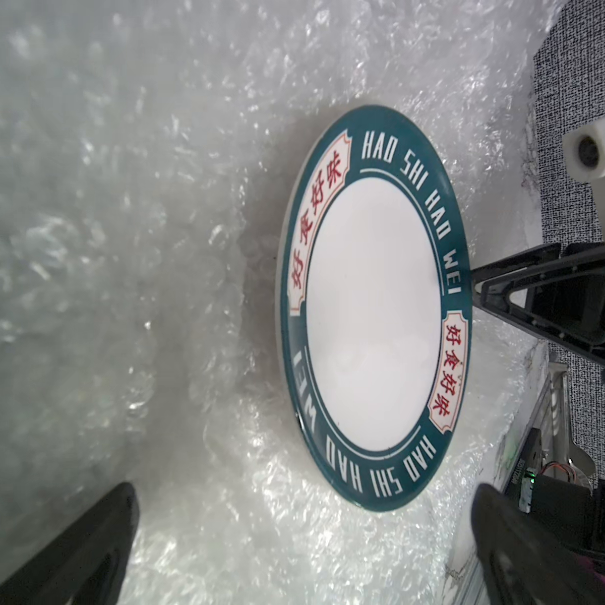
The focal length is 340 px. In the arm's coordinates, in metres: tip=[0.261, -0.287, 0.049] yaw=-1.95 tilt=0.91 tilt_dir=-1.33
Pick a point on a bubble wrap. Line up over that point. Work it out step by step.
Bubble wrap: pixel (57, 156)
Where the gripper would land: (221, 458)
Error right in the picture ≈ -0.050 m
Error up in the picture ≈ 0.085 m
Picture right, in the arm's axes = (cos(yaw), sin(yaw)) = (cos(-1.95), sin(-1.95)) = (-0.370, -0.929)
Picture up, in the arm's axes = (-sin(yaw), cos(yaw)) = (0.929, -0.370)
Move = error right × picture right + error up × picture up = -0.050 × (-0.370, -0.929) + 0.085 × (0.929, -0.370) = (0.097, 0.015) m
Goal = tip + move = (0.261, -0.287) + (0.097, 0.015) = (0.358, -0.272) m
Distance to move = √(0.097² + 0.015²) = 0.098 m
Lined up before moving (within 0.02 m)? 0.098 ≥ 0.02, so no
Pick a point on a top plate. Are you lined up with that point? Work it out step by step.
Top plate: pixel (373, 299)
Where the gripper would land: (221, 458)
Error right in the picture ≈ 0.086 m
Error up in the picture ≈ 0.054 m
Picture right, in the arm's axes = (cos(yaw), sin(yaw)) = (cos(-1.95), sin(-1.95)) = (-0.370, -0.929)
Picture up, in the arm's axes = (-sin(yaw), cos(yaw)) = (0.929, -0.370)
Move = error right × picture right + error up × picture up = 0.086 × (-0.370, -0.929) + 0.054 × (0.929, -0.370) = (0.018, -0.100) m
Goal = tip + move = (0.261, -0.287) + (0.018, -0.100) = (0.279, -0.387) m
Distance to move = √(0.018² + (-0.100)²) = 0.102 m
Lined up (within 0.02 m)? 0.102 ≥ 0.02, so no
